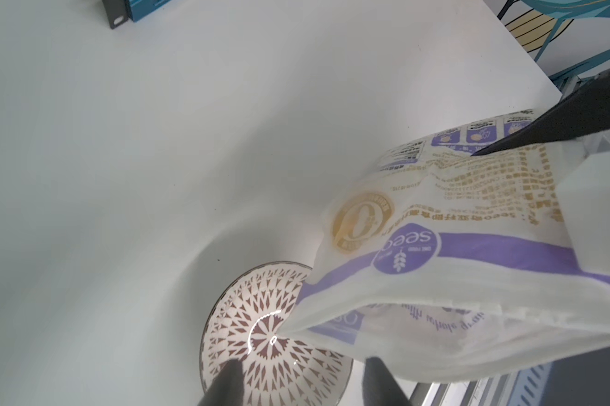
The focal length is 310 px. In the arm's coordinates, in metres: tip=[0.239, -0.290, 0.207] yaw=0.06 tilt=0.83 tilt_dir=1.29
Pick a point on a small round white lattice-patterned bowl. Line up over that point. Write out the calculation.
Small round white lattice-patterned bowl: at (295, 375)
Where the gripper would land: (231, 325)
Offset right in the picture ~ 0.055 m
Offset up in the picture ~ -0.038 m
Picture right, in the arm's axes = (cos(yaw), sin(yaw)) = (cos(0.06), sin(0.06)) = (0.998, 0.060)
Picture up, in the arm's axes = (-sin(yaw), cos(yaw)) = (-0.060, 0.998)
Move = offset right * picture right + offset up * picture up = 0.055 * (0.998, 0.060) + (-0.038) * (-0.060, 0.998) = (0.057, -0.035) m
Goal = tip + move = (0.239, -0.290) + (0.057, -0.035) = (0.296, -0.325) m
Length of the move = sqrt(0.057**2 + (-0.035)**2) = 0.067 m
Lined up already (within 0.02 m)? 0.067 >= 0.02, so no
